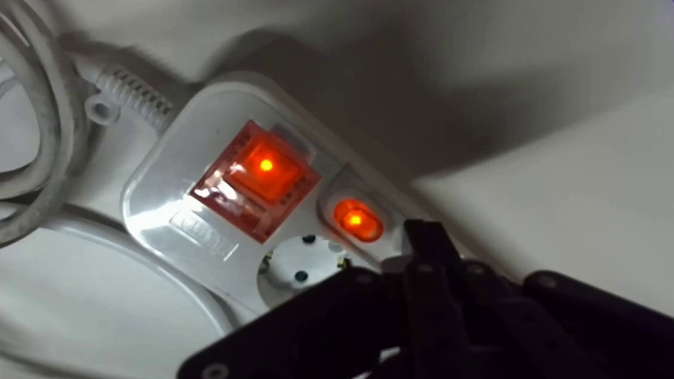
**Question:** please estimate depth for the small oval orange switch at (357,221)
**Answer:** 0.168 m

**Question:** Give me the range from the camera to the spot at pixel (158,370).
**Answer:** 0.227 m

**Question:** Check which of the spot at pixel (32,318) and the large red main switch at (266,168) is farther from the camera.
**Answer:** the spot at pixel (32,318)

